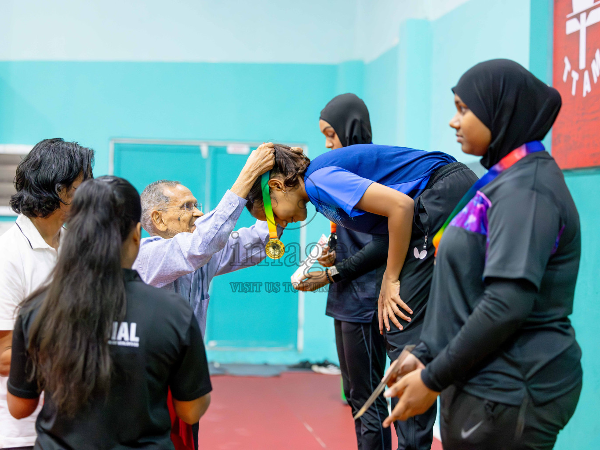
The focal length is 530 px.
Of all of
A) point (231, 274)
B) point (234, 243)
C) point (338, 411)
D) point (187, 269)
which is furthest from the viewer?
point (231, 274)

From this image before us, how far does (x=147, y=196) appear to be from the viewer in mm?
2120

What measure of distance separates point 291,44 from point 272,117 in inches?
30.4

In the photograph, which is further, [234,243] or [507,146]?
[234,243]

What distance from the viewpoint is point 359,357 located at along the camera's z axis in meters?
2.38

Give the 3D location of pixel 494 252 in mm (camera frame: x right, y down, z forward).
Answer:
(417, 59, 1138)

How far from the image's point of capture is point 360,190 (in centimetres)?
166

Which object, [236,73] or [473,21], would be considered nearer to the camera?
[473,21]

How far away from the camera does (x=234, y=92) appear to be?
17.6 ft

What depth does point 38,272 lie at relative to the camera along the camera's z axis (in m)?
1.47

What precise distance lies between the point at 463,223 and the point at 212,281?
4.21 meters

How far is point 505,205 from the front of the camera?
3.76 feet

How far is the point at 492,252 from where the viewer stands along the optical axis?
1.14 metres

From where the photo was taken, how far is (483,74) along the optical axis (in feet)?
4.03

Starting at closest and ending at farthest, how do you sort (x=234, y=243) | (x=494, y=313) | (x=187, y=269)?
1. (x=494, y=313)
2. (x=187, y=269)
3. (x=234, y=243)

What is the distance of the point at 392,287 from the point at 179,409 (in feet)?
2.81

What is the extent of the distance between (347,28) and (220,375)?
3652 mm

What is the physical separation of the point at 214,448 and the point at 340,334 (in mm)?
1247

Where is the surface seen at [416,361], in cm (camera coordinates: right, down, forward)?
(28, 33, 127)

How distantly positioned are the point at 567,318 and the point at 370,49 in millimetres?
4292

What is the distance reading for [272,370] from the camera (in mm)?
5058

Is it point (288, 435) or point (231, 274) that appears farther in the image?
point (231, 274)

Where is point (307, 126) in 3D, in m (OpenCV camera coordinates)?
(0.08, -1.01, 5.40)
